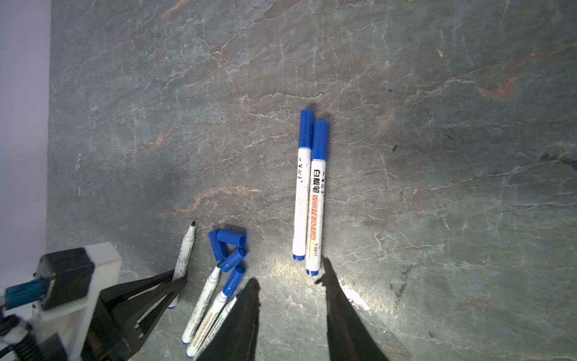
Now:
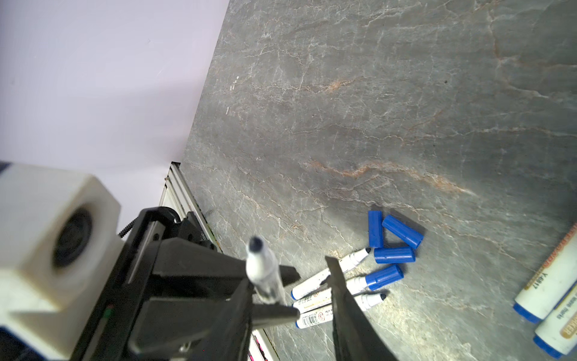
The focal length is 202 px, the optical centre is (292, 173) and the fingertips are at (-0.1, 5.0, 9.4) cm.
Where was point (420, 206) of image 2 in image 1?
[237, 213]
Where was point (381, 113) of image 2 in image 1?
[195, 153]
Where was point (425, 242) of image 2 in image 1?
[248, 238]
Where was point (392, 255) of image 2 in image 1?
[231, 260]
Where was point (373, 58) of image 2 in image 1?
[177, 111]
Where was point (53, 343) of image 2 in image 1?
out of view
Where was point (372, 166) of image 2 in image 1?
[203, 196]
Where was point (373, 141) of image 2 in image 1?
[198, 176]
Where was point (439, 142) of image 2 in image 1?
[232, 162]
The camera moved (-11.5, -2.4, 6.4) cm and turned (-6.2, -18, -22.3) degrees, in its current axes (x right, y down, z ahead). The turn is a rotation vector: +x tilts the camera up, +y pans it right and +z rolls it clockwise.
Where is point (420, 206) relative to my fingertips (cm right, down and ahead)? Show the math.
Match in image 1: (237, 213)
Lens distortion: small
Without the rotation = (237, 213) rotated by (6.2, 18, 22.3) degrees = (294, 179)
Shift in x = 294 − 420 = -126 px
Pixels from centre = 294 − 292 = 2 px
Depth = (focal length × move right − pixels from centre × move ahead) ÷ shift = (202 × (-11.5) − 2 × 6.4) ÷ (-126) = (-2323 − 12.8) ÷ (-126) = -2335.8 ÷ (-126) = 18.5 cm
Right of the camera ≈ 11.7 cm
Down from the camera ≈ 2.8 cm
From the fingertips = (right, down, depth) − fingertips = (11.7, 2.8, 18.5) − (-0.1, 5.0, 9.4) = (11.8, -2.2, 9.1) cm
Between the fingers? no
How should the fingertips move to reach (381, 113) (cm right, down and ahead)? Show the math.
Match in image 1: (195, 153)
Lens distortion: small
Without the rotation = (195, 153) rotated by (6.2, 18, 22.3) degrees = (280, 112)
Shift in x = 280 − 381 = -101 px
Pixels from centre = 280 − 292 = -12 px
Depth = (focal length × move right − pixels from centre × move ahead) ÷ shift = (202 × (-11.5) − (-12) × 6.4) ÷ (-101) = (-2323 − (-76.8)) ÷ (-101) = -2246.2 ÷ (-101) = 22.2 cm
Right of the camera ≈ 9.7 cm
Down from the camera ≈ -6.1 cm
From the fingertips = (right, down, depth) − fingertips = (9.7, -6.1, 22.2) − (-0.1, 5.0, 9.4) = (9.8, -11.1, 12.8) cm
Between the fingers? no
